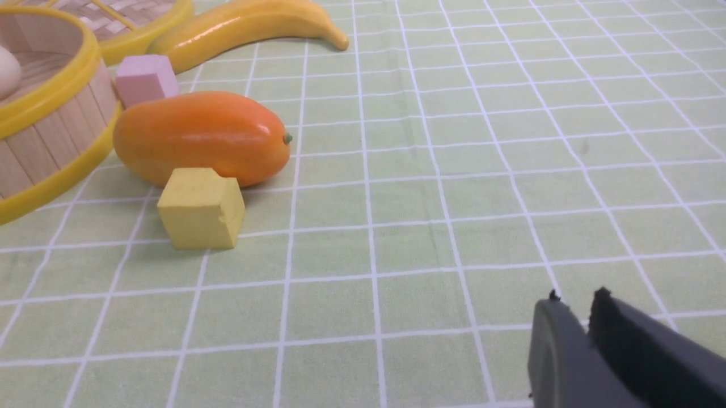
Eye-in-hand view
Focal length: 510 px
The mango @ [201, 136] is at a depth of 317 millimeters.
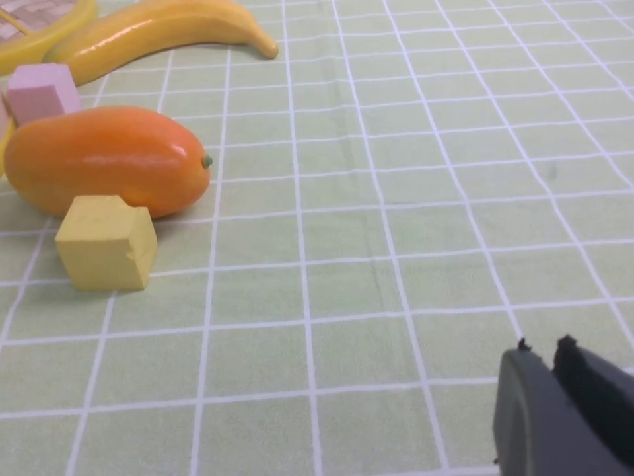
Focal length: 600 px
Pixel [339, 151] is at a depth of 400 millimeters.
